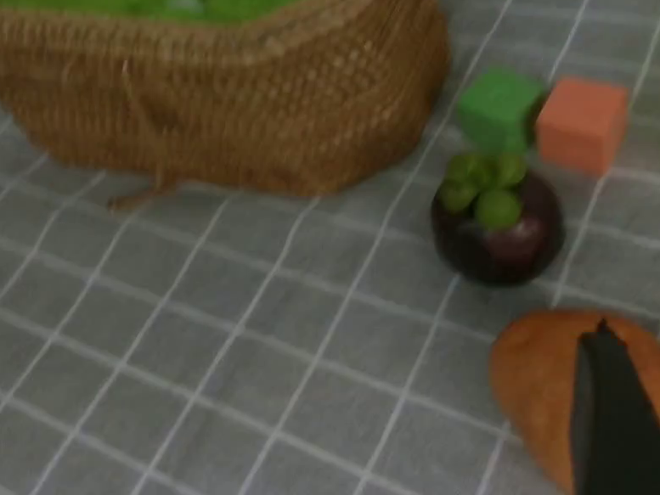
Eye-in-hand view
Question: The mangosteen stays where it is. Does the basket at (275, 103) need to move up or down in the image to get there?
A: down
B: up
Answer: A

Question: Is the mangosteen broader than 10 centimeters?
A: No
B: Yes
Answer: A

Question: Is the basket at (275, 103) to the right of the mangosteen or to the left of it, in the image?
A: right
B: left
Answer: B

